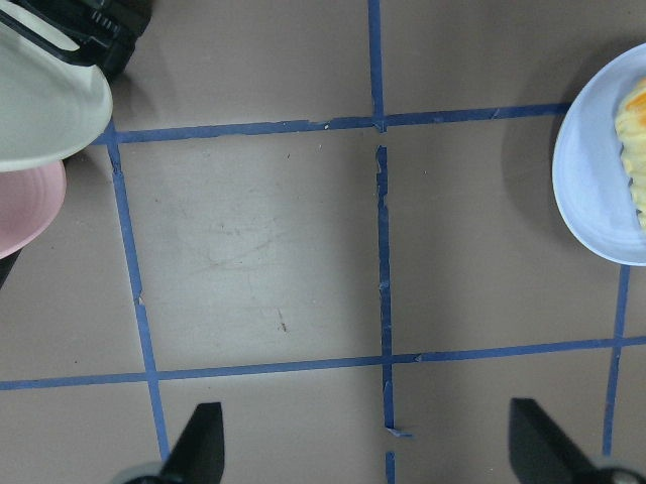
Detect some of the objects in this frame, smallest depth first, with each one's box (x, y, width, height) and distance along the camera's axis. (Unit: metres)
1. pink plate: [0, 161, 67, 97], 0.361 m
2. light blue plate: [552, 44, 94, 221], 0.441 m

